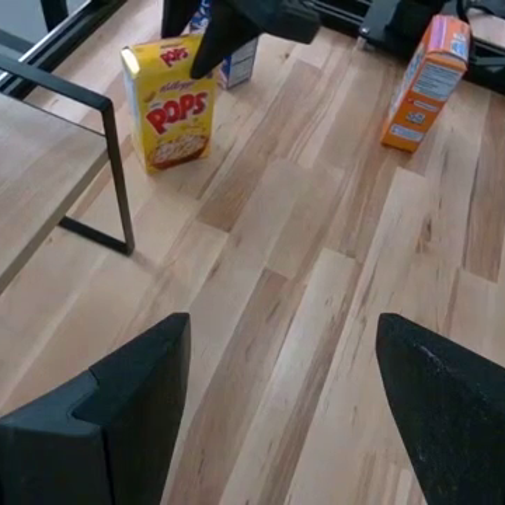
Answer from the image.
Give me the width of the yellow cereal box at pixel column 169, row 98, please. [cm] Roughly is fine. 8 centimeters
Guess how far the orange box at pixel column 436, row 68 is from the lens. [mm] 440 millimeters
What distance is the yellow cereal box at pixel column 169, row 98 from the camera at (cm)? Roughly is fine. 40 centimeters
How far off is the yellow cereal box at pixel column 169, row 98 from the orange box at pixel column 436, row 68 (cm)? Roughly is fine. 26 centimeters
